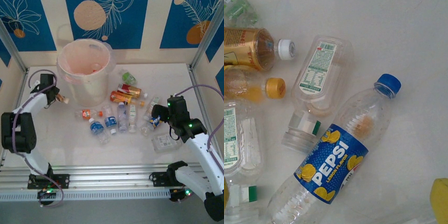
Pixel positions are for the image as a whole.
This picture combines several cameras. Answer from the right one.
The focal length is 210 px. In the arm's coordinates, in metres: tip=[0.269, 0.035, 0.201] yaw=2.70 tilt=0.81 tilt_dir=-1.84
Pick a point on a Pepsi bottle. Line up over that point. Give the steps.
Pepsi bottle: at (335, 161)
Going straight down, the gripper lands at: (352, 185)
Error right in the picture ≈ -0.014 m
Error up in the picture ≈ 0.025 m
Picture right, in the arm's axes = (cos(yaw), sin(yaw)) = (cos(2.70), sin(2.70)) = (-0.904, 0.427)
Picture up, in the arm's axes = (-sin(yaw), cos(yaw)) = (-0.427, -0.904)
Move = error right × picture right + error up × picture up = -0.014 × (-0.904, 0.427) + 0.025 × (-0.427, -0.904) = (0.002, -0.029) m
Target = tip + move = (0.269, 0.035) + (0.002, -0.029) = (0.271, 0.006) m
Length of the move = √(0.002² + (-0.029)²) = 0.029 m
Lined up before moving (within 0.02 m)? 0.029 ≥ 0.02, so no
